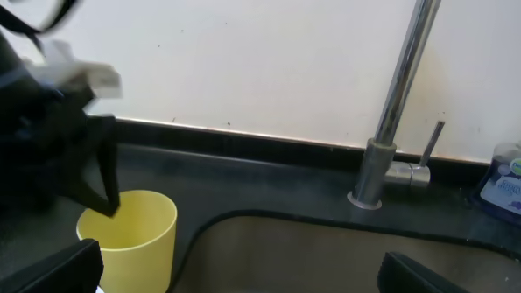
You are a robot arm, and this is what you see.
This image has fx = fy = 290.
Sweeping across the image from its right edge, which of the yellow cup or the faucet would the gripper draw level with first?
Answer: The faucet.
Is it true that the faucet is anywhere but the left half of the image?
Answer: Yes.
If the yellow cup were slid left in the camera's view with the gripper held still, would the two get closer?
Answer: No.
